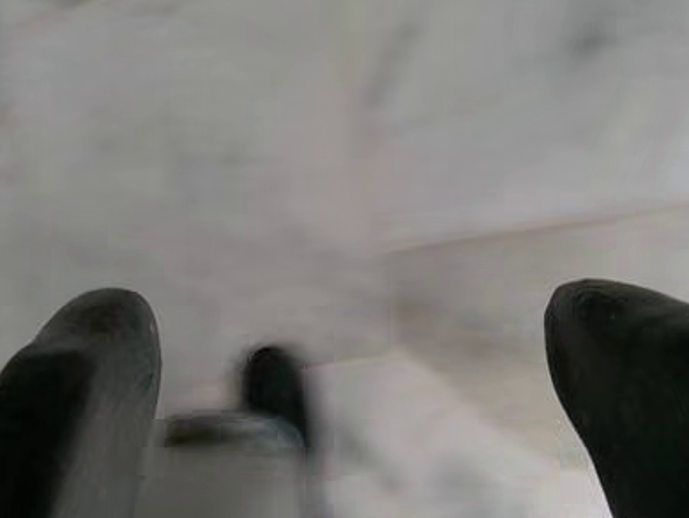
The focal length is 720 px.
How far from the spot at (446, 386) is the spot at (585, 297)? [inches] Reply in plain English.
The distance separating the spot at (585, 297) and the spot at (446, 386) is roughly 24.5 inches.

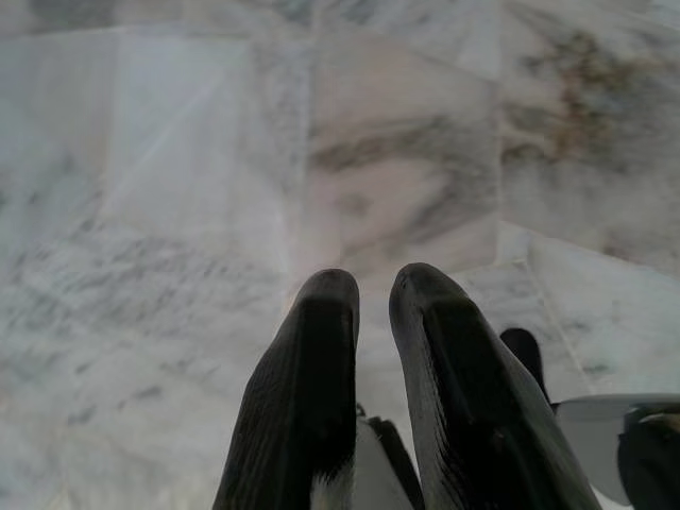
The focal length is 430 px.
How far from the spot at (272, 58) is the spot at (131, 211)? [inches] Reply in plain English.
The distance separating the spot at (131, 211) and the spot at (272, 58) is roughly 13.9 inches.

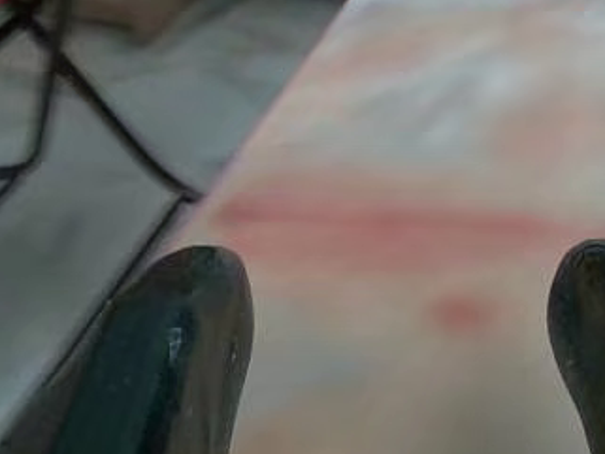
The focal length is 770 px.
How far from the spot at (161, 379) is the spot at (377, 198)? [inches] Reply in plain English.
The distance separating the spot at (377, 198) and the spot at (161, 379) is roughly 3.4 inches.

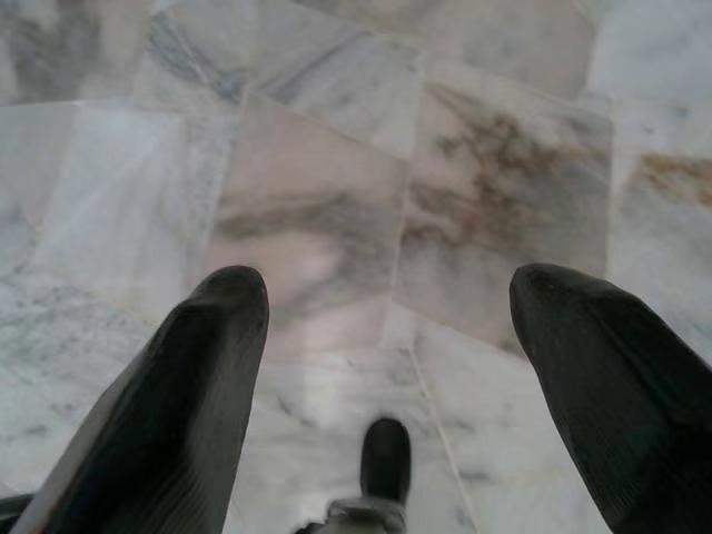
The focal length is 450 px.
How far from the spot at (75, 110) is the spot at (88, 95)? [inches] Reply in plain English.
The distance separating the spot at (88, 95) and the spot at (75, 110) is roughly 1.6 inches.

